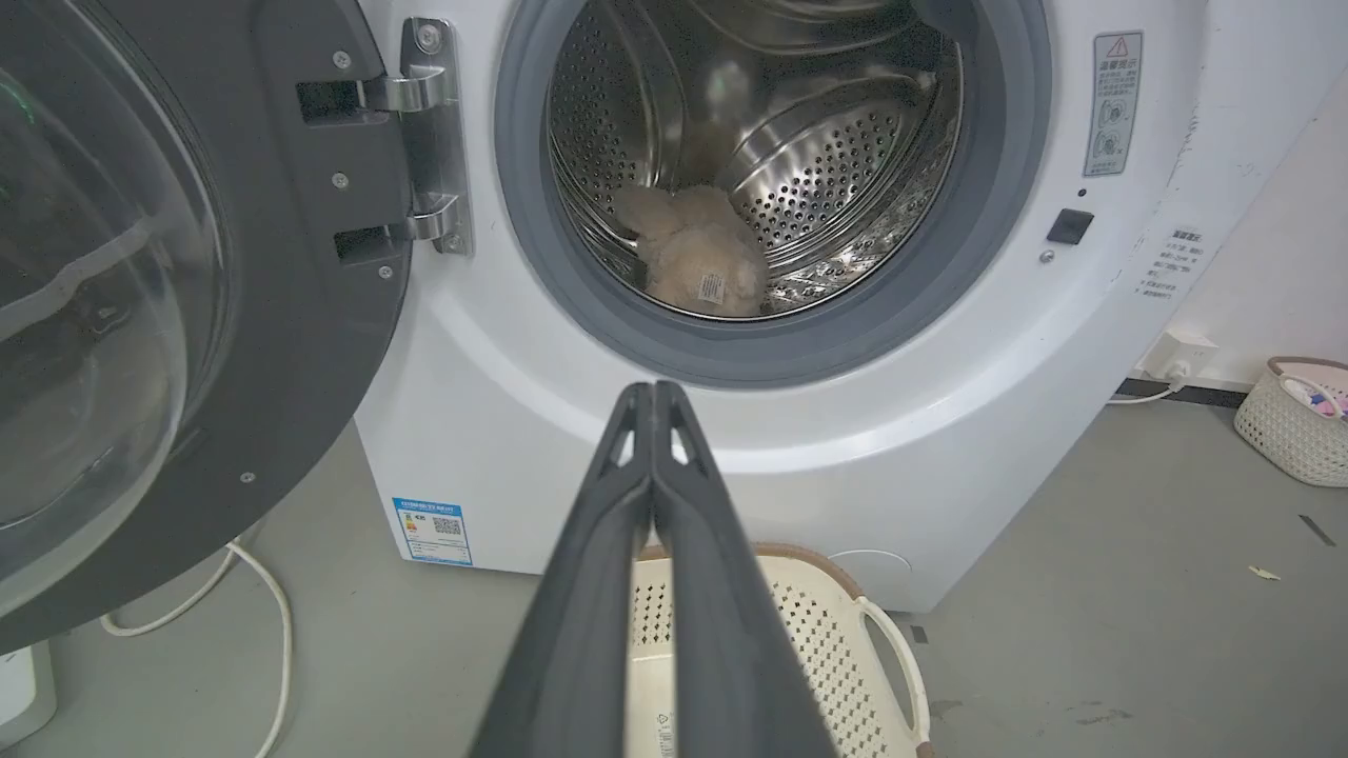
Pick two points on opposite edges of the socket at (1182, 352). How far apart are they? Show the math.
Real span ≈ 10.5 cm
Edges: (1162, 380), (1196, 333)
Apparent span = √((1196 − 1162)² + (380 − 333)²) = 58 px
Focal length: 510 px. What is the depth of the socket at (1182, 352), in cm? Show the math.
Depth = focal length × real span / apparent span = 510 × 10.5 / 58 = 92.3 cm
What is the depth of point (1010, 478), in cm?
43.9
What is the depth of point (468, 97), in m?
0.305
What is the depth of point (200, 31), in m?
0.198
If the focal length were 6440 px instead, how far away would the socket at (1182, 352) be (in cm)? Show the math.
Depth = focal length × real span / apparent span = 6440 × 10.5 / 58 = 1165.9 cm
